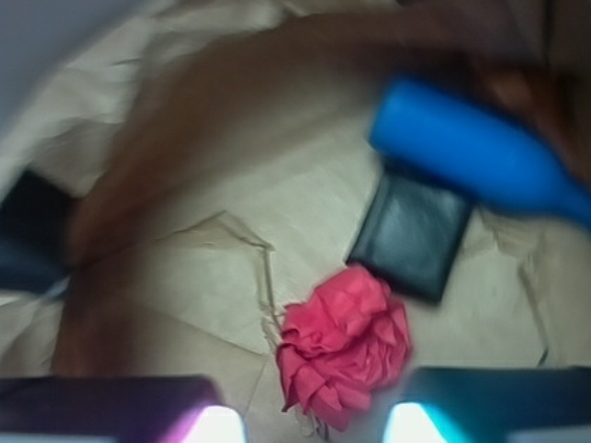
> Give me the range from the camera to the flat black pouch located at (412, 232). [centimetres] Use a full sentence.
The flat black pouch located at (412, 232) sits 18.7cm from the camera.
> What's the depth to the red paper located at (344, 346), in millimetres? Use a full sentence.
From where the picture was taken, the red paper located at (344, 346) is about 178mm away.
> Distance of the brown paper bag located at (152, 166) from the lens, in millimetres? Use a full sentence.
From where the picture was taken, the brown paper bag located at (152, 166) is about 210mm away.
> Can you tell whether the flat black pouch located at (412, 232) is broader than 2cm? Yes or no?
yes
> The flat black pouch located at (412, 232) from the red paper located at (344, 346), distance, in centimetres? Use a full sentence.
Between the flat black pouch located at (412, 232) and the red paper located at (344, 346), the distance is 5.3cm.
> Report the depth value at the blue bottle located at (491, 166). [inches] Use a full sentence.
Relative to the camera, the blue bottle located at (491, 166) sits at a depth of 6.9in.
